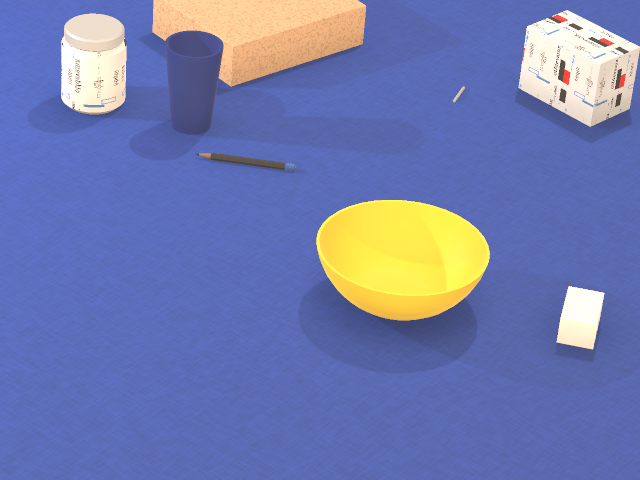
How far back from the lens is the pencil at pixel (248, 161) (meters)?
Roughly 2.4 m

depth check: the surface at (412, 299) beyond the jar at pixel (93, 64)? Yes or no?
No

Report the point-to-point distance between the jar at pixel (93, 64) and the surface at (409, 434). [meters]
Roughly 0.7 m

Is the distance from the camera to the cup at pixel (192, 79) greater than the distance to the surface at (527, 421)? Yes or no?
Yes

How far does the surface at (409, 434) lie from the point of view of this shot (meters)?
Roughly 2.0 m

